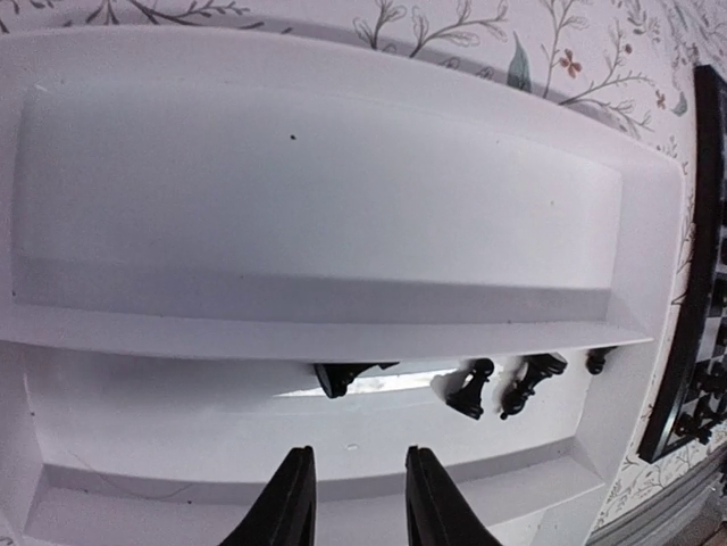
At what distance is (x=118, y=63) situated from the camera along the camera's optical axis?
3.59 inches

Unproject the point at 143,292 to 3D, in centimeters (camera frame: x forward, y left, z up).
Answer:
(11.1, 6.9, -0.8)

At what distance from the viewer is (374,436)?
14.1 centimetres

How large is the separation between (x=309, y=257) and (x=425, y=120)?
6.2cm

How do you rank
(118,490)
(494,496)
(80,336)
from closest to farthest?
(80,336)
(118,490)
(494,496)

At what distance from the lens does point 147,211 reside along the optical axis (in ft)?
0.35

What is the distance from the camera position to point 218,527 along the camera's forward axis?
4.64 inches

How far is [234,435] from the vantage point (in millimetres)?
126

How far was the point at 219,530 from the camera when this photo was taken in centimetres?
11.6

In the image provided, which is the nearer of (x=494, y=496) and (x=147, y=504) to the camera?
(x=147, y=504)

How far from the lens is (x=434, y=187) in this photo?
0.13 metres

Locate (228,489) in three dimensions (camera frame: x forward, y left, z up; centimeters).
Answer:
(12.8, 5.1, -8.7)

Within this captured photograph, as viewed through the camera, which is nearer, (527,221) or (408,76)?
(408,76)

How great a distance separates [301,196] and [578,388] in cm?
16.4

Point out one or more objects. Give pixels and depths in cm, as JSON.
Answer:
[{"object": "tray", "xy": [319, 183], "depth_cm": 12.1}]

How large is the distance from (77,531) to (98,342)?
0.09 metres

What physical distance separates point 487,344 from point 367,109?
0.290 ft

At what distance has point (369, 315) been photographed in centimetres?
13.3
